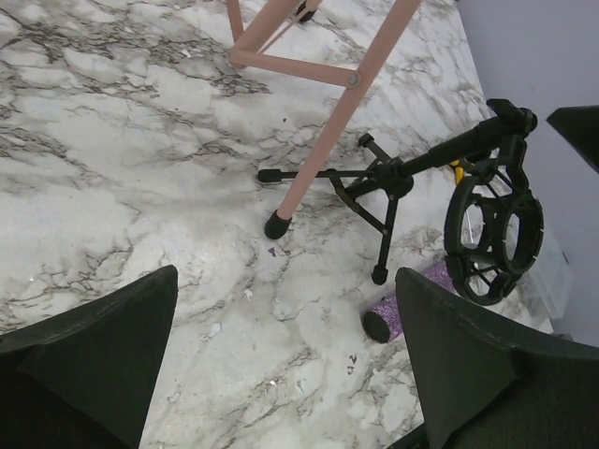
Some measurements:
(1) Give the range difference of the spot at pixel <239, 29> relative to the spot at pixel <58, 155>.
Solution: 0.069 meters.
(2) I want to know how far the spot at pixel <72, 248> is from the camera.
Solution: 0.240 meters.
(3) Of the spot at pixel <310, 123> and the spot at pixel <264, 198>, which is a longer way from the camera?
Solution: The spot at pixel <310, 123>.
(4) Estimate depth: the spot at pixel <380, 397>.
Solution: 0.375 meters.
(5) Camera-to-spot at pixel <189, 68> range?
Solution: 0.329 meters.
